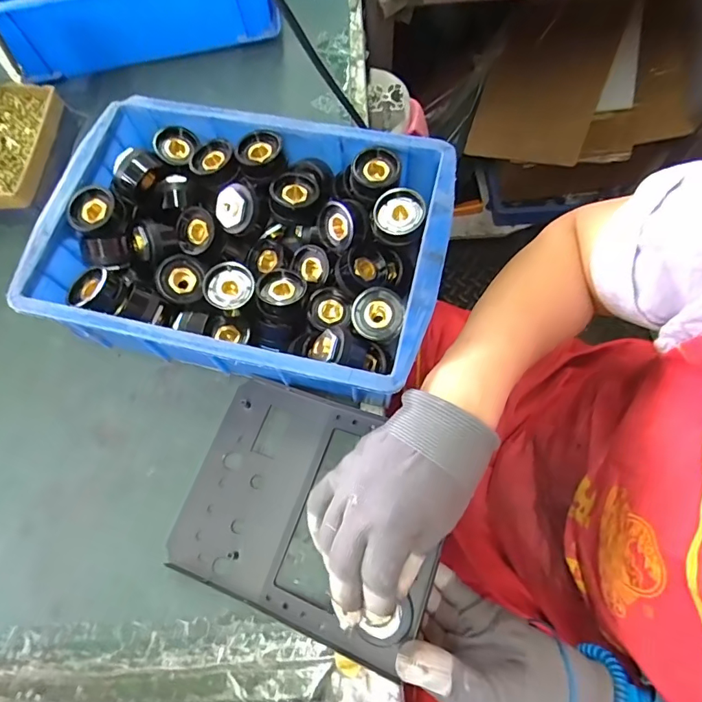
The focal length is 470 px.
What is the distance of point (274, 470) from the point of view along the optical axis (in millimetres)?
357

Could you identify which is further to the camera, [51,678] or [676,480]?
[51,678]

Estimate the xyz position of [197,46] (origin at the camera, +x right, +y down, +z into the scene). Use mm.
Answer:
(-170, -337, 525)

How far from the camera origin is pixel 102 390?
0.394 metres

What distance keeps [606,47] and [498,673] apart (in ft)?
3.749

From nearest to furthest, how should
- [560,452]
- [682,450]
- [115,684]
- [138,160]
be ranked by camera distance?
[682,450]
[115,684]
[138,160]
[560,452]

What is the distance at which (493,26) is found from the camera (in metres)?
0.865

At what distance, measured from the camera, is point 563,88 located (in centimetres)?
107.4

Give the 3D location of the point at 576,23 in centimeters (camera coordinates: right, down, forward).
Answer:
(40.9, -59.4, 88.1)

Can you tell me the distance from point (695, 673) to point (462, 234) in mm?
1041

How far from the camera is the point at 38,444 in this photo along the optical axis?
1.236 ft

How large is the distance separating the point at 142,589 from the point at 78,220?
277mm

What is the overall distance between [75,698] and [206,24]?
2.016 ft

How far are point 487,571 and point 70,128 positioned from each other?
64.5 centimetres

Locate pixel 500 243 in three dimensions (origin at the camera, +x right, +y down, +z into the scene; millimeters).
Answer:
(375, -268, 1202)

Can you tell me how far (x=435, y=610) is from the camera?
32.8cm

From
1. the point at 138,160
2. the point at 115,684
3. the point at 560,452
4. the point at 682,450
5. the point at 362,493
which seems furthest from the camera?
the point at 560,452

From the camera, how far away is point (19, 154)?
0.448 meters

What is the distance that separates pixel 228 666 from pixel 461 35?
1.031m

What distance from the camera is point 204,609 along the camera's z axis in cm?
32.4

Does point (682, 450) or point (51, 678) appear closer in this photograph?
point (682, 450)

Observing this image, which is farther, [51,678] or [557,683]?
[51,678]

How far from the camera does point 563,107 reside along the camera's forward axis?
1.138 meters
